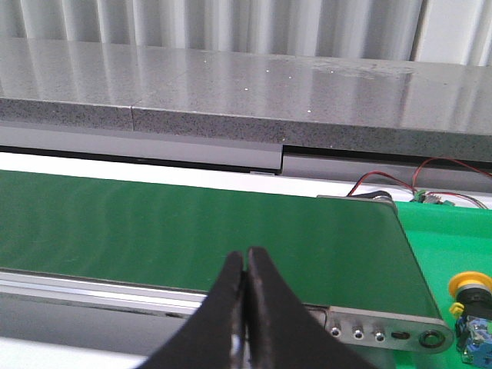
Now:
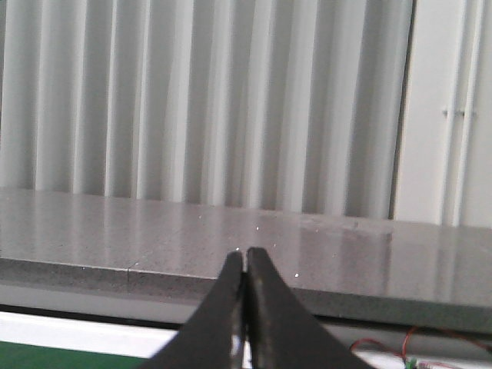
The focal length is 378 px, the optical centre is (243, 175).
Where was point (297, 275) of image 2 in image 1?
[309, 111]
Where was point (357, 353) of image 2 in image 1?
[365, 184]
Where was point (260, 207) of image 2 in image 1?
[270, 52]
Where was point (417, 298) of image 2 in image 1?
[436, 129]
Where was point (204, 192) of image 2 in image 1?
[208, 35]
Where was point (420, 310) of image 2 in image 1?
[437, 140]
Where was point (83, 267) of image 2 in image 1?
[84, 105]
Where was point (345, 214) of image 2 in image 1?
[363, 57]
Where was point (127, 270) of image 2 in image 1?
[130, 108]
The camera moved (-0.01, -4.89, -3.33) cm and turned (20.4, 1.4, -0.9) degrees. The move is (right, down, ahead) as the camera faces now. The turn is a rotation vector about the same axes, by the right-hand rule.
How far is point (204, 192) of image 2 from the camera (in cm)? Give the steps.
Same point in image 1: (208, 35)
Lens distortion: small
Without the rotation = (208, 35) rotated by (-20.4, -1.4, 0.9) degrees = (202, 175)
Parallax in y = 175 - 192 = -17 px
Pixels from centre = 175 - 175 = 0 px
Depth = (focal length * move down - pixels from centre * move ahead) / parallax = (378 * (-4.89) - 0 * (-3.33)) / (-17) = (-1848.42 - 0) / (-17) = -1848.42 / (-17) = 108.7 cm
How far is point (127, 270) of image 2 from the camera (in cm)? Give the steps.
Same point in image 1: (130, 108)
Lens distortion: small
Without the rotation = (130, 108) rotated by (-20.4, -1.4, 0.9) degrees = (120, 242)
Parallax in y = 242 - 270 = -28 px
Pixels from centre = 242 - 175 = 67 px
Depth = (focal length * move down - pixels from centre * move ahead) / parallax = (378 * (-4.89) - 67 * (-3.33)) / (-28) = (-1848.42 - (-223.11)) / (-28) = -1625.31 / (-28) = 58.0 cm
